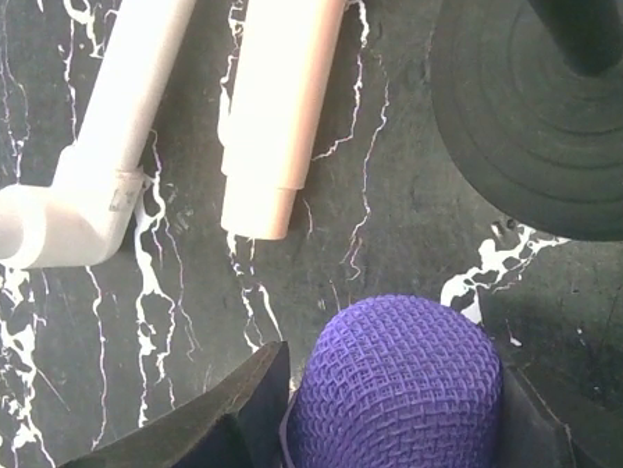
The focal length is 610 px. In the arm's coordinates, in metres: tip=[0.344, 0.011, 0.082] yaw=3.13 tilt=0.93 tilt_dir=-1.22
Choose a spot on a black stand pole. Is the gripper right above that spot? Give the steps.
Black stand pole: pixel (581, 25)
Going straight down, the gripper lands at: (392, 353)
Error right in the image ≈ 0.045 m
Error up in the image ≈ 0.077 m
Image right, in the arm's axes = (cos(yaw), sin(yaw)) = (cos(3.13), sin(3.13)) = (-1.000, 0.012)
Image up, in the arm's axes = (-sin(yaw), cos(yaw)) = (-0.012, -1.000)
Move = error right * image right + error up * image up = 0.045 * (-1.000, 0.012) + 0.077 * (-0.012, -1.000) = (-0.046, -0.076) m
Target = tip + move = (0.344, 0.011) + (-0.046, -0.076) = (0.298, -0.065) m
Length of the move = sqrt((-0.046)^2 + (-0.076)^2) = 0.089 m
Lined up (within 0.02 m)? 0.089 >= 0.02, so no
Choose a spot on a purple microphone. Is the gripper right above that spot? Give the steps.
Purple microphone: pixel (388, 429)
Going straight down, the gripper lands at: (392, 353)
Error right in the image ≈ 0.013 m
Error up in the image ≈ -0.010 m
Image right, in the arm's axes = (cos(yaw), sin(yaw)) = (cos(3.13), sin(3.13)) = (-1.000, 0.012)
Image up, in the arm's axes = (-sin(yaw), cos(yaw)) = (-0.012, -1.000)
Move = error right * image right + error up * image up = 0.013 * (-1.000, 0.012) + (-0.010) * (-0.012, -1.000) = (-0.013, 0.010) m
Target = tip + move = (0.344, 0.011) + (-0.013, 0.010) = (0.331, 0.021) m
Length of the move = sqrt((-0.013)^2 + 0.010^2) = 0.016 m
Lined up (within 0.02 m)? 0.016 < 0.02, so yes
